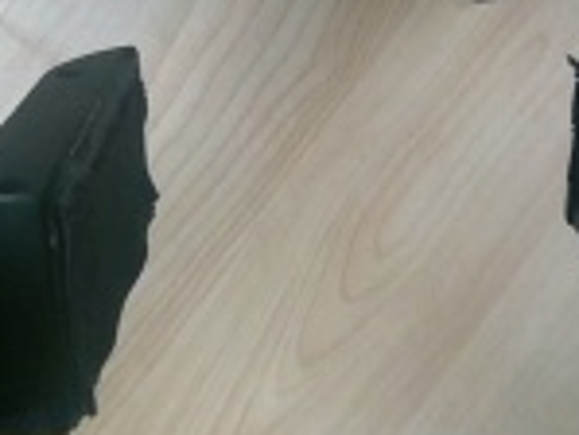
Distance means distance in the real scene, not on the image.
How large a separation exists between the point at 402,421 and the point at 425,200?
0.084 metres

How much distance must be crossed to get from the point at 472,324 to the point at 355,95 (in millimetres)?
97

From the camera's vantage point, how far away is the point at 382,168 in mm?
321

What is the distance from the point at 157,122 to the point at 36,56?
55 mm

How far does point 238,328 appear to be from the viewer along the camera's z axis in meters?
0.330

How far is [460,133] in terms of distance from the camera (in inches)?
12.50

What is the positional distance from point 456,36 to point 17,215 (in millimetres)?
264

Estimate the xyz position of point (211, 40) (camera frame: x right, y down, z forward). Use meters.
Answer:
(-0.030, -0.069, 0.324)

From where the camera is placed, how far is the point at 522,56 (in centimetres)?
31.3

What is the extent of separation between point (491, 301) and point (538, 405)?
1.67 inches

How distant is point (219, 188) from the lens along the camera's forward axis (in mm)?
327

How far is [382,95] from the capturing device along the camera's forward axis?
31.9cm

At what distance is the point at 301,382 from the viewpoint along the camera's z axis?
329 millimetres

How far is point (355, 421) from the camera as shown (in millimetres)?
328

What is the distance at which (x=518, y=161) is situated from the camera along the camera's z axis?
0.316m

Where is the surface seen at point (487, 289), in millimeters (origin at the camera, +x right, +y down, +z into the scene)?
(74, 26, 320)

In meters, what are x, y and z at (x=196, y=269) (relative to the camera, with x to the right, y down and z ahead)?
(-0.036, 0.019, 0.330)

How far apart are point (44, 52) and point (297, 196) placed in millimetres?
115
